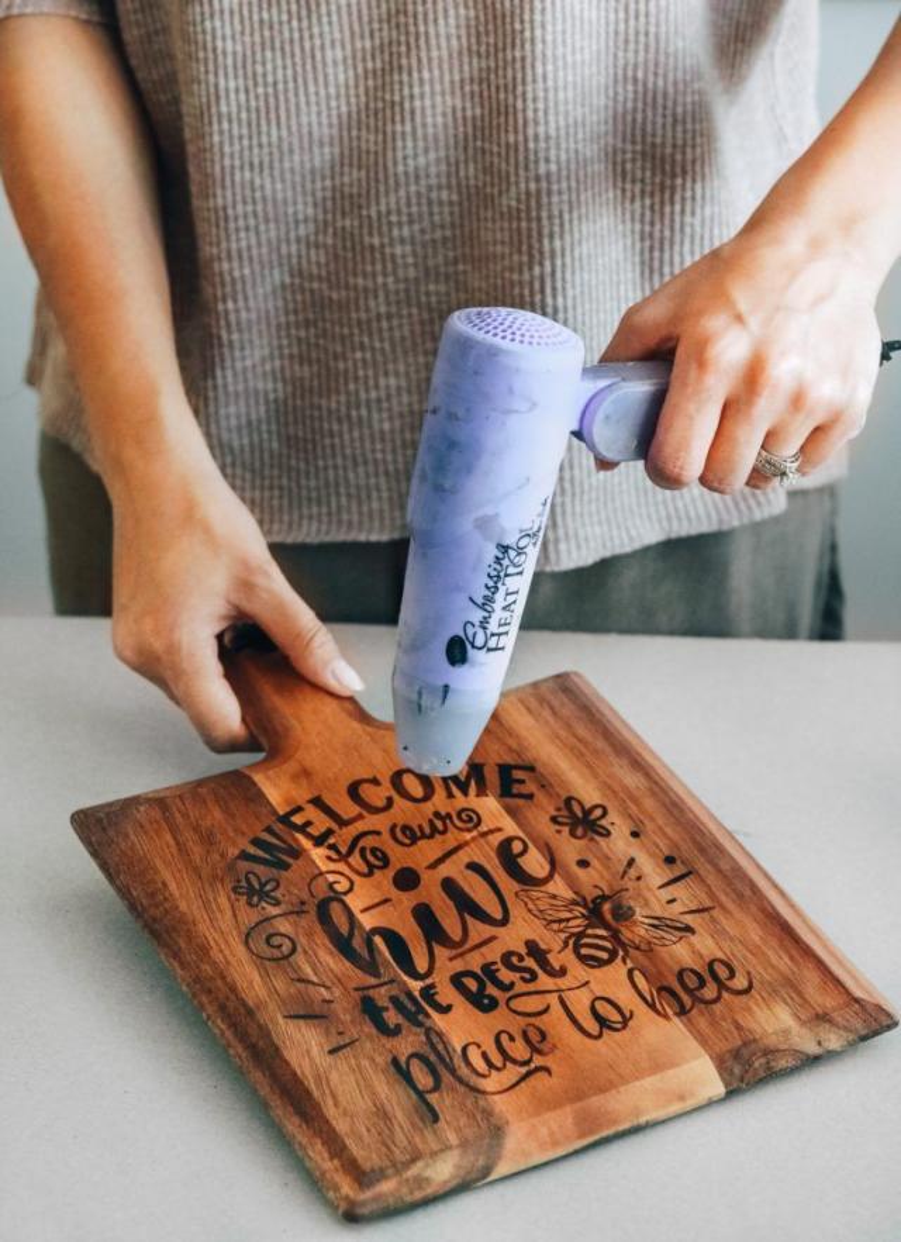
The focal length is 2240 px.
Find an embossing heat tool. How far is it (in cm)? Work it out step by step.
Pixel: (494, 506)
Endpoints: (410, 763), (553, 324)
Size in the image = sqrt((553 - 410)^2 + (763 - 324)^2) = 462 px
Actual size ≈ 19.0 cm
Depth = focal length * actual size / size in the image = 2240 * 19.0 / 462 = 92.1 cm
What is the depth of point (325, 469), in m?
1.216
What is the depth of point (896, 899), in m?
1.047
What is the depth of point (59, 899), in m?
1.024
